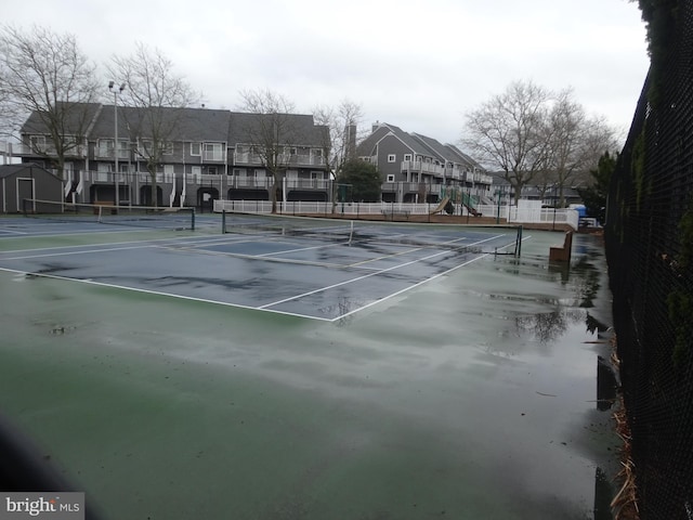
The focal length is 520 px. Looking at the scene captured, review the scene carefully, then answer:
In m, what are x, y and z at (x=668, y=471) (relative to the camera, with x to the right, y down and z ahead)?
(1.60, 1.05, 2.61)

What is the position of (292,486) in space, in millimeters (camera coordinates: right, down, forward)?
(-348, 1472, 3406)

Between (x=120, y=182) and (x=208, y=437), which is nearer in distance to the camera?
(x=208, y=437)

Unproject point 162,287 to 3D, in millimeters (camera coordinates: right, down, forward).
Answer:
(-3547, 534, 10141)

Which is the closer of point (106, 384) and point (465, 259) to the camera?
point (106, 384)

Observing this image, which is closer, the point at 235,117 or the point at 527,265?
the point at 527,265

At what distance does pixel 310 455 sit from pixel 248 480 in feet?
1.75

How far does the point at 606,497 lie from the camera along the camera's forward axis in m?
3.42

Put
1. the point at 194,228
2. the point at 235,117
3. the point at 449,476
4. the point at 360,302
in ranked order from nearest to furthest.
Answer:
the point at 449,476
the point at 360,302
the point at 194,228
the point at 235,117

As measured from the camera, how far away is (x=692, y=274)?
92.9 inches

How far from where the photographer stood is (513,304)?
9.89 metres

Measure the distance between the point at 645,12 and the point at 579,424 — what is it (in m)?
4.00

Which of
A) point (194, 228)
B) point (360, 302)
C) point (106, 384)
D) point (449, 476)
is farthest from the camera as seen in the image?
point (194, 228)

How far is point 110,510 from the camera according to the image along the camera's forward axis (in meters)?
3.07

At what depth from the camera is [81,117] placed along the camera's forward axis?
45.0m

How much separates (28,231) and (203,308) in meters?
17.3

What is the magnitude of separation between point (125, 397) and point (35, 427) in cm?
77

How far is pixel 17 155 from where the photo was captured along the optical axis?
5691 cm

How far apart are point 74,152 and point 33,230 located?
1512 inches

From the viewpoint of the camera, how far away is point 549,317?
29.4 feet

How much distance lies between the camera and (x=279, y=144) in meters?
51.1

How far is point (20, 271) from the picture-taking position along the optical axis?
37.9 ft

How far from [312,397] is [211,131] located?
2397 inches
